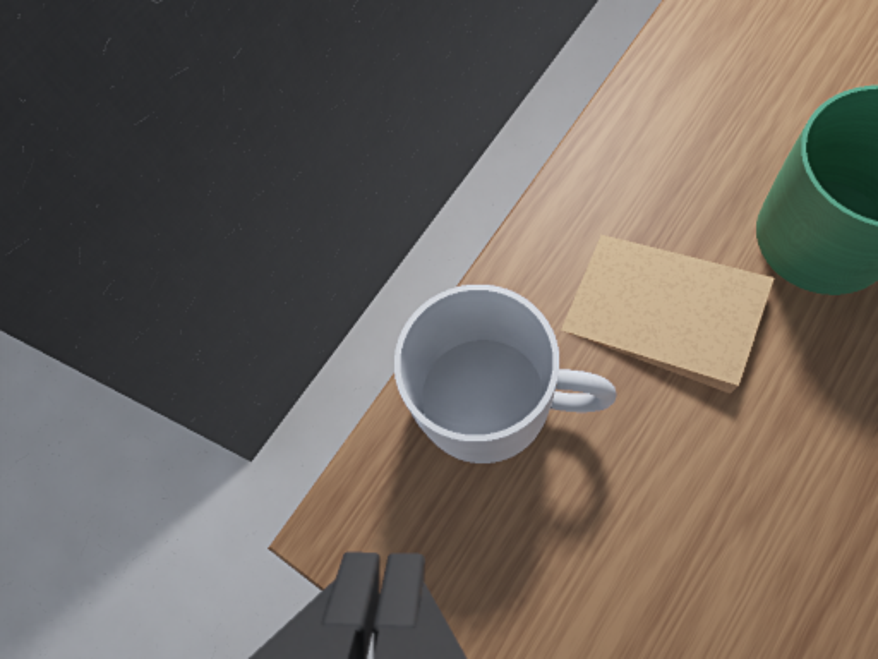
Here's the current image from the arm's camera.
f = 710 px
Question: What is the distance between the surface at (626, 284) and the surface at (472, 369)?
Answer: Roughly 10.5cm.

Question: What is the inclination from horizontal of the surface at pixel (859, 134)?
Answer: Roughly 89°.

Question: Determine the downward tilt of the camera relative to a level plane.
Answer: Roughly 68°.

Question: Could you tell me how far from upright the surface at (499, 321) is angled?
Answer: Roughly 2°.

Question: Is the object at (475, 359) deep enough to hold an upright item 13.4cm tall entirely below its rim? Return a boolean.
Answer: False

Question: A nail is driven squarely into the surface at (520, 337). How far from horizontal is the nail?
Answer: Roughly 3°.

